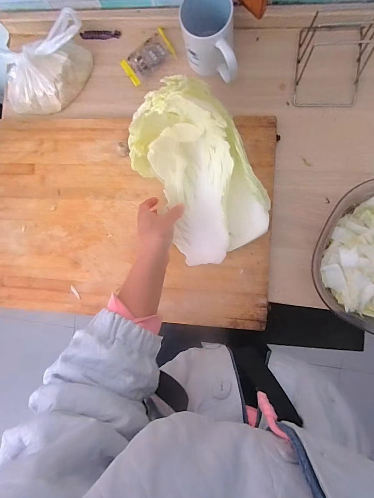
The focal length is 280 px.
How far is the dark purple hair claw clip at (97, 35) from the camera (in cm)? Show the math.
Edge pixels: (79, 35), (121, 35)
Actual size ≈ 7.9 cm
Size in the image = 121 - 79 = 42 px
Depth = focal length * actual size / size in the image = 280 * 7.9 / 42 = 52.7 cm
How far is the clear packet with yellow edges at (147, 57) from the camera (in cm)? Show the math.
Edge pixels: (126, 74), (168, 39)
Actual size ≈ 10.2 cm
Size in the image = sqrt((168 - 126)^2 + (74 - 39)^2) = 55 px
Depth = focal length * actual size / size in the image = 280 * 10.2 / 55 = 51.9 cm
